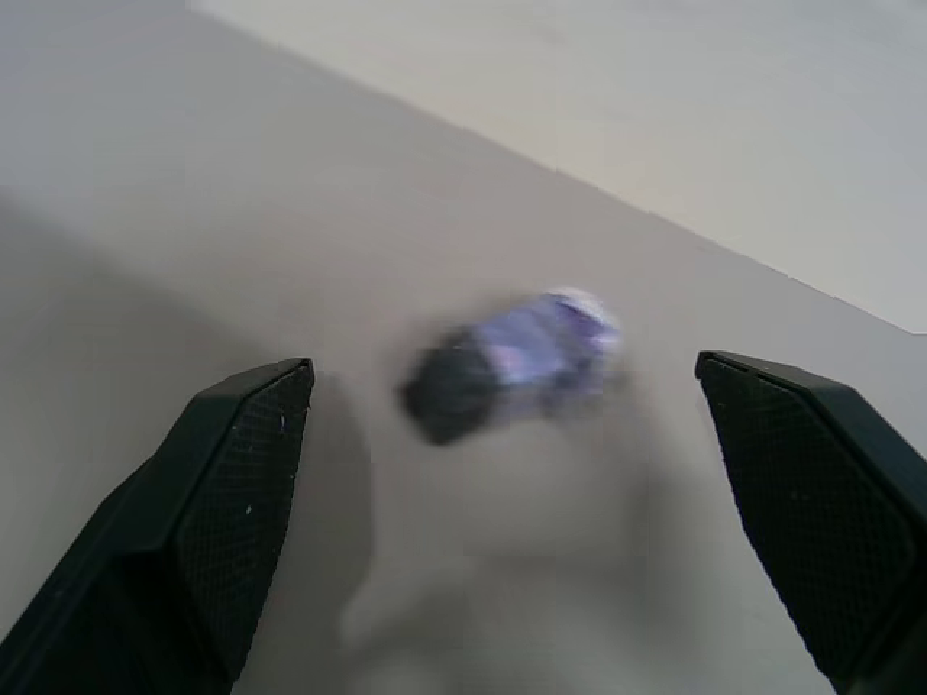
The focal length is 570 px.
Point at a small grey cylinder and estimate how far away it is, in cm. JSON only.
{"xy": [536, 348], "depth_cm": 9.9}
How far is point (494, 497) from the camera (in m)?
0.094
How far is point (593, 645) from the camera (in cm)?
8.3
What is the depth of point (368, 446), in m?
0.095
